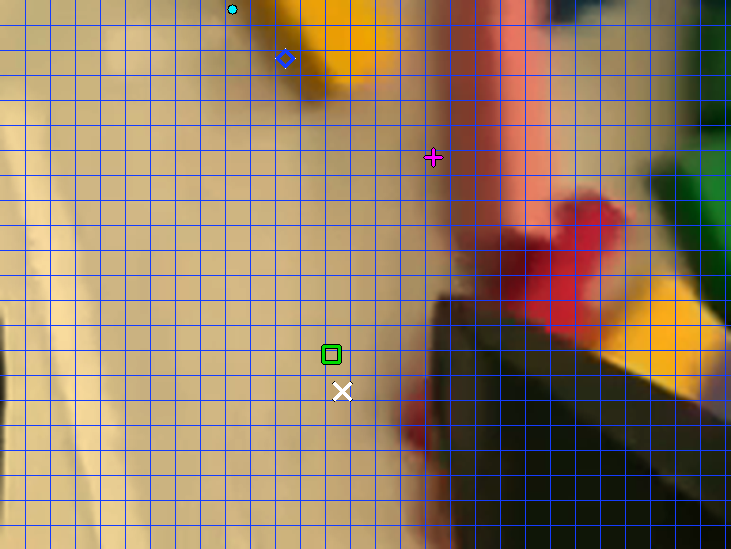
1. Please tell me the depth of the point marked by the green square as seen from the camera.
Approx. 0.315 m.
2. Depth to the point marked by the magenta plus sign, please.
Approx. 0.339 m.
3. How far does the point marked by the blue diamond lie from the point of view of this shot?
Approx. 0.317 m.
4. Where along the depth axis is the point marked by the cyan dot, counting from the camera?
Approx. 0.315 m.
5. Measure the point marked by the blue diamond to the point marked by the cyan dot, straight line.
Approx. 0.019 m.
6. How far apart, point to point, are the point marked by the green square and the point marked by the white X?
Approx. 0.010 m.
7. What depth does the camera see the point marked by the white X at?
Approx. 0.316 m.
